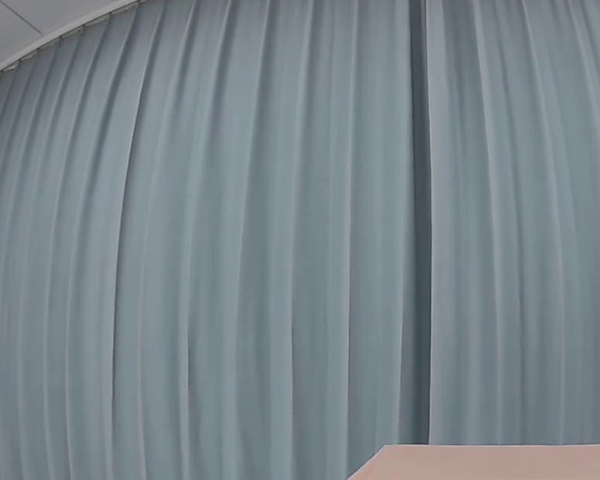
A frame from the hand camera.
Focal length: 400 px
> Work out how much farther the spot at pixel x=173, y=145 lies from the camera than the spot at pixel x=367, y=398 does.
about 1.8 ft
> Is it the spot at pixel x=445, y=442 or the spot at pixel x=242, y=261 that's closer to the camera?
the spot at pixel x=445, y=442
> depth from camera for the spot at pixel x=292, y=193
about 4.8 ft
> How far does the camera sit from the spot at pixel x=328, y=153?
about 4.9 ft
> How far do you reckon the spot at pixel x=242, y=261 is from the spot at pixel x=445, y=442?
about 3.0 ft
